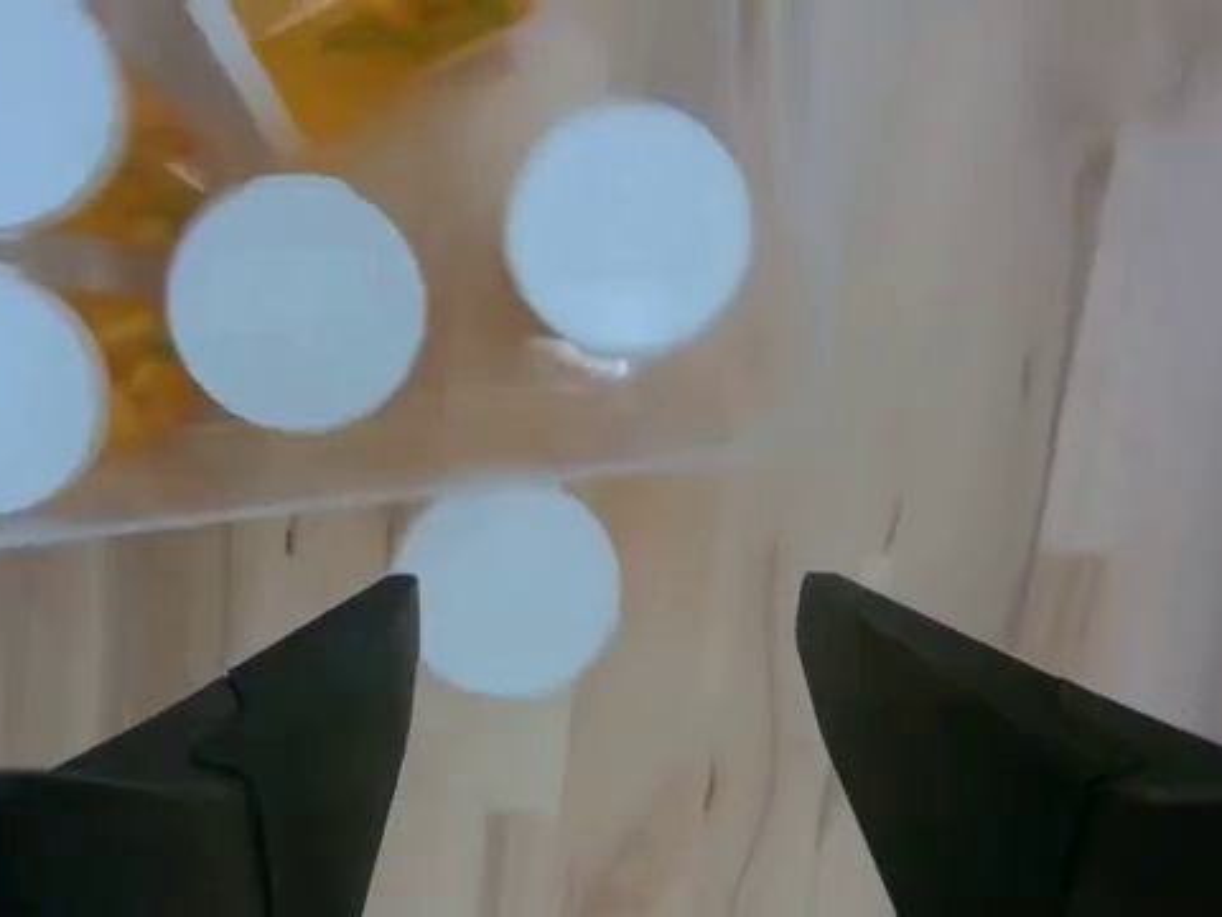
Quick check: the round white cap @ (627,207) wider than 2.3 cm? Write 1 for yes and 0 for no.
1
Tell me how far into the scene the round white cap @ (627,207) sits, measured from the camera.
It's 14.9 cm away.
